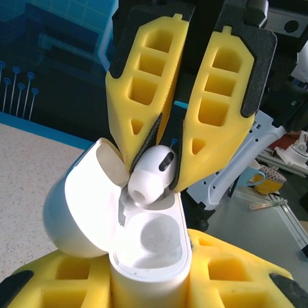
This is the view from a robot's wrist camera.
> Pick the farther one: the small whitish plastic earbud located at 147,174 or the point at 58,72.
The point at 58,72
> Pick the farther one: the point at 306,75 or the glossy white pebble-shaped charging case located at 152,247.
The point at 306,75
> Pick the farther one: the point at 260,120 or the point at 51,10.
The point at 51,10
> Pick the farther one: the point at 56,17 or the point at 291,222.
The point at 291,222
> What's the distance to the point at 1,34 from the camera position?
0.592 meters
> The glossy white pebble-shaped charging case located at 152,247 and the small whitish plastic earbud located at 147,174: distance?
0.024 meters
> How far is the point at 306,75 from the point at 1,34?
0.660 meters
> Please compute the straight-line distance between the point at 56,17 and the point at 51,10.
0.016 meters
